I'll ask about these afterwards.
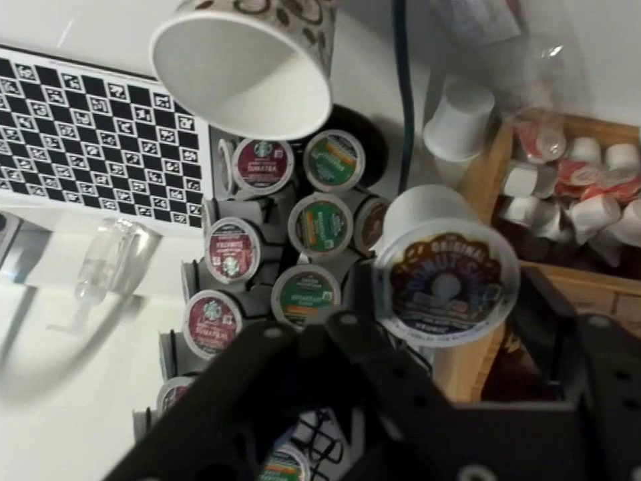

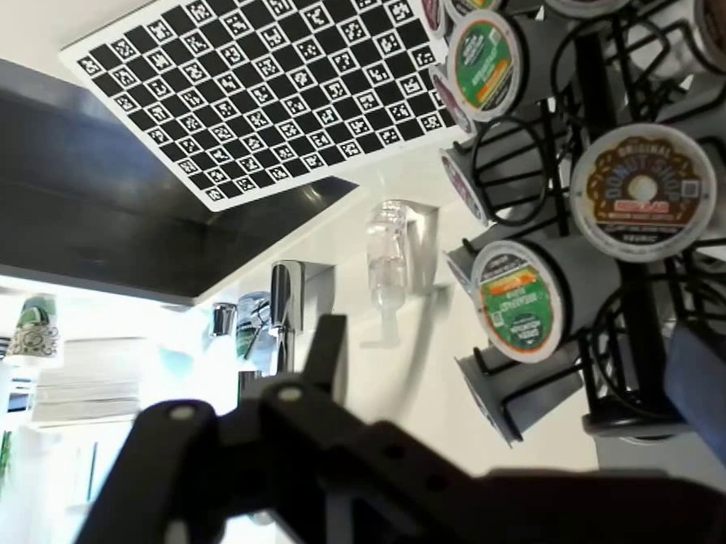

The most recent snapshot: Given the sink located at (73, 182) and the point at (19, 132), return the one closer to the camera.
The point at (19, 132)
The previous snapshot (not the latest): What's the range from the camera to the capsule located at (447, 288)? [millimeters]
161mm
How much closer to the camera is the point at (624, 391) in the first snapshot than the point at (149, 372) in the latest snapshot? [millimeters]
1265mm
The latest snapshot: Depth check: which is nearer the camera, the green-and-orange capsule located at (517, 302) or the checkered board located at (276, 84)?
The green-and-orange capsule
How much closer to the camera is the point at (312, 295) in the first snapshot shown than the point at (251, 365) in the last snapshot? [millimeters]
659mm
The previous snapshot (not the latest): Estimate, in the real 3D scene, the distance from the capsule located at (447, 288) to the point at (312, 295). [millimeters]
208mm
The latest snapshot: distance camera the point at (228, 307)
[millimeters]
1135mm
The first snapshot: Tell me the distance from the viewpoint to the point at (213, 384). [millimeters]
100mm
